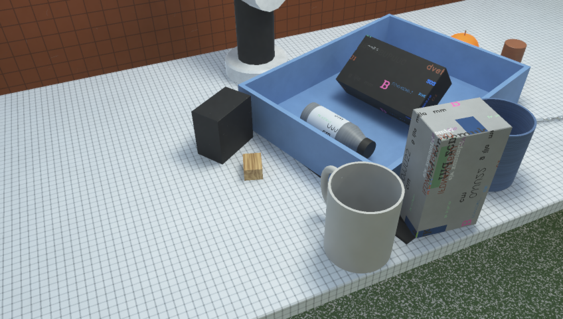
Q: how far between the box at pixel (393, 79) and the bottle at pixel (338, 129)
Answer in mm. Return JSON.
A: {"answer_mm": 141}
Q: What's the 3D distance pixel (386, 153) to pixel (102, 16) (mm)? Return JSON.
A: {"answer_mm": 689}
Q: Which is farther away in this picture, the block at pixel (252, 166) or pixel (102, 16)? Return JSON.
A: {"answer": "pixel (102, 16)"}
